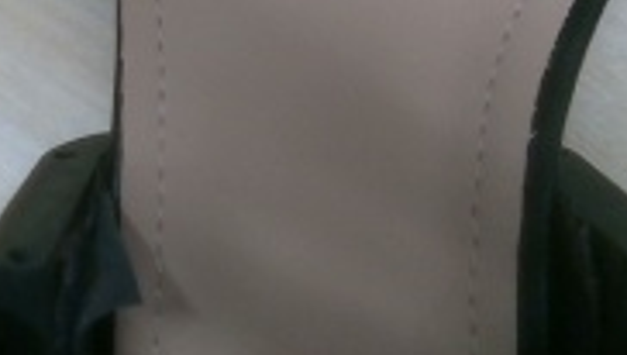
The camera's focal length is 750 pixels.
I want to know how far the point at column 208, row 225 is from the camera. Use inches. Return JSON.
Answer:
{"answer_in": 3.2}
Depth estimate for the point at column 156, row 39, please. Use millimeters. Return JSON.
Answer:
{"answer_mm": 79}
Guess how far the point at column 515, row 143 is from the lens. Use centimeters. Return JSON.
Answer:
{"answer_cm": 7.9}
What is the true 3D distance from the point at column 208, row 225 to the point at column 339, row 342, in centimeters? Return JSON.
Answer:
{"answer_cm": 1.9}
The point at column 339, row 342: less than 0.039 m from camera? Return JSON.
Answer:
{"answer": false}
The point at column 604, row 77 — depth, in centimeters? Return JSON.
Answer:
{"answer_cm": 10.8}
